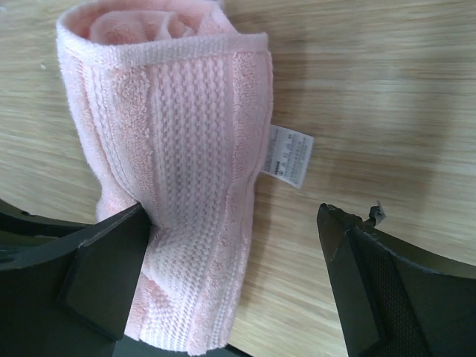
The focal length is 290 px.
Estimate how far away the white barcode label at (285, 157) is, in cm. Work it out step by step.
Actual size ≈ 2.8 cm
Edges: (280, 178), (293, 131)
Size in pixels = √((293 - 280)² + (178 - 131)²) = 49 px
Distance from the camera = focal length × actual size / size in pixels = 290 × 2.8 / 49 = 16.6 cm
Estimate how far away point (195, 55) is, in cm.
11.0
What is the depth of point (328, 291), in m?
0.17
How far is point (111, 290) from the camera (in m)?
0.10
